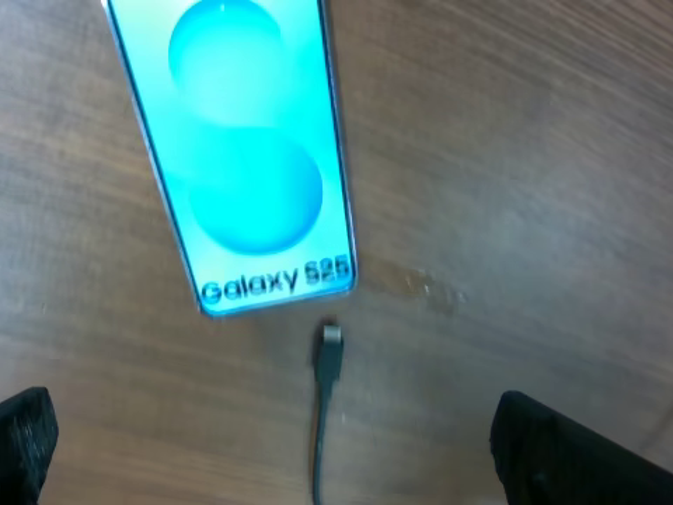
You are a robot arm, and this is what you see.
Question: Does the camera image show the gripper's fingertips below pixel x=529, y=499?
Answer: No

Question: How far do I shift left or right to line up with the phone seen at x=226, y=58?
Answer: Left by 0.7 inches

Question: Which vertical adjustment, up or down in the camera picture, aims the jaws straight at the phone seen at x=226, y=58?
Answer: Up

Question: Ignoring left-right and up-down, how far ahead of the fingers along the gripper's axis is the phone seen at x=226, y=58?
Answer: 4.0 inches

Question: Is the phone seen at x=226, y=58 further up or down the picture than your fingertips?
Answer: Up

